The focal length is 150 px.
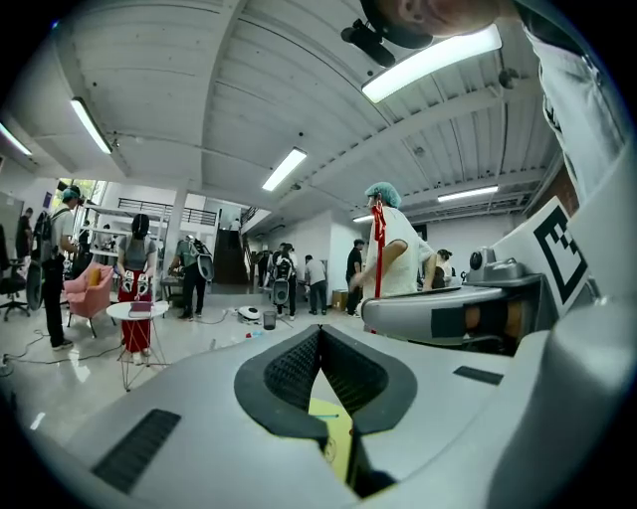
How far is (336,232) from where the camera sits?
464.0 centimetres

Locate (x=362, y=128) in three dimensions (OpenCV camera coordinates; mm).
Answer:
(621, -1776, 1739)

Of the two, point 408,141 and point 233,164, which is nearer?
point 408,141

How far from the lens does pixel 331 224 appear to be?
4533 millimetres

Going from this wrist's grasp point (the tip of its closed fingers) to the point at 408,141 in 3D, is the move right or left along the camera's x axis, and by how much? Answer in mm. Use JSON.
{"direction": "right", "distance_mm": 1388}

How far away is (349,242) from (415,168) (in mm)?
2946

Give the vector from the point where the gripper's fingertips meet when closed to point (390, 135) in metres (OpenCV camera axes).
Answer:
(0.984, -1.687, 1.549)

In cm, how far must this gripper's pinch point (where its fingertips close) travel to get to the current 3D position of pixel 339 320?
361.5

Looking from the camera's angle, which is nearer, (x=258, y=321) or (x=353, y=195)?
(x=258, y=321)

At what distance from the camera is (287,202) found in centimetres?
399.0

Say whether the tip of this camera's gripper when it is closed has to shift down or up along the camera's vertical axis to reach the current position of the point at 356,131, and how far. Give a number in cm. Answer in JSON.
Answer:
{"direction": "up", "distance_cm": 182.1}

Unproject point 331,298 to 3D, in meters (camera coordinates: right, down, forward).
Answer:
(0.384, 1.379, 4.397)

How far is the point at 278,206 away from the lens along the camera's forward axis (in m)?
4.33

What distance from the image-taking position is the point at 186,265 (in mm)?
2230

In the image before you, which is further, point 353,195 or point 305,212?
point 305,212

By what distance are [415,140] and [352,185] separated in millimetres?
1734

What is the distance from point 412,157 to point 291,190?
2.86 m

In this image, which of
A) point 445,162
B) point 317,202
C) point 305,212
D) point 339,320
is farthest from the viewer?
point 305,212

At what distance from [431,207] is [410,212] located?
0.66m

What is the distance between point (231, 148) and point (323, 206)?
3.00 m

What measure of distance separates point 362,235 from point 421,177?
2.88 metres

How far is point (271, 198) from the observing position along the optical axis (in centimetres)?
422.9

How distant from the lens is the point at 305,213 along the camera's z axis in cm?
516.7

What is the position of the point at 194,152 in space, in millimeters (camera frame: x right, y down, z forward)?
(-2138, -1731, 1850)

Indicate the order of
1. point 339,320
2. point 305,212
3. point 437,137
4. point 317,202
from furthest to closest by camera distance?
1. point 305,212
2. point 317,202
3. point 339,320
4. point 437,137

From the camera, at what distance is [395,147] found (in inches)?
78.97

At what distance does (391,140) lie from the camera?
1.69 meters
